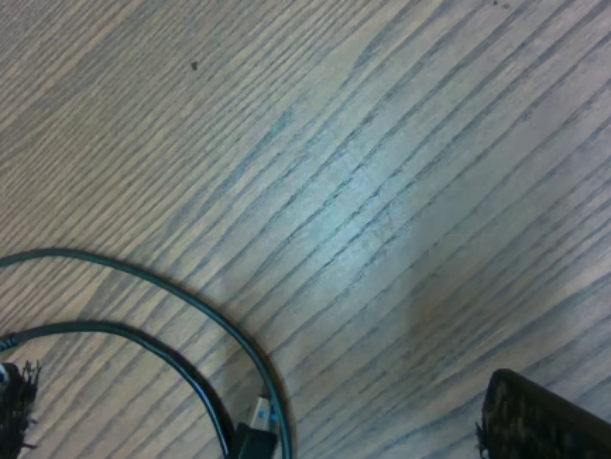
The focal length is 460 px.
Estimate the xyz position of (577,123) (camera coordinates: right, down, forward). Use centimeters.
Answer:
(9.7, -3.8, 17.3)

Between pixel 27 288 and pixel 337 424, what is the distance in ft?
0.528

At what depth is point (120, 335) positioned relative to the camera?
7.92 inches

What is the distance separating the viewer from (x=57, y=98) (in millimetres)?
218

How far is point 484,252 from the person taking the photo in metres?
0.176

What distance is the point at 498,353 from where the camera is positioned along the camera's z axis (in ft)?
0.570

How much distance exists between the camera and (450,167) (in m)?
0.180

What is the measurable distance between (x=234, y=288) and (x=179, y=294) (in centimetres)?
2.6

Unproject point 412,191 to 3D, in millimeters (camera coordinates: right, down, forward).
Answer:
(41, -15, 183)

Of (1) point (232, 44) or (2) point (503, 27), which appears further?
(1) point (232, 44)

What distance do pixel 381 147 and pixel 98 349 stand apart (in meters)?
0.156

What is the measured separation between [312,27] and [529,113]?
3.63 inches

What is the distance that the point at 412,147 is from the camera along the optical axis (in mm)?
183

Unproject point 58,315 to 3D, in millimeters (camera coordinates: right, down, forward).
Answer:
(-119, 42, 211)

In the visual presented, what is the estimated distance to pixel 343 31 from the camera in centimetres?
19.1

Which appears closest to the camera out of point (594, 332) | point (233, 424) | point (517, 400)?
point (517, 400)

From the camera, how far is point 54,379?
0.210 metres

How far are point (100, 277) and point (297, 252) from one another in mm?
95

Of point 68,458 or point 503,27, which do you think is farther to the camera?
point 68,458

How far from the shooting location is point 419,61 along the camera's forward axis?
18.5 centimetres

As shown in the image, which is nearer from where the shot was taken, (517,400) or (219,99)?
(517,400)

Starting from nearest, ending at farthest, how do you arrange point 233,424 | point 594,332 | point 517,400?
point 517,400 < point 594,332 < point 233,424
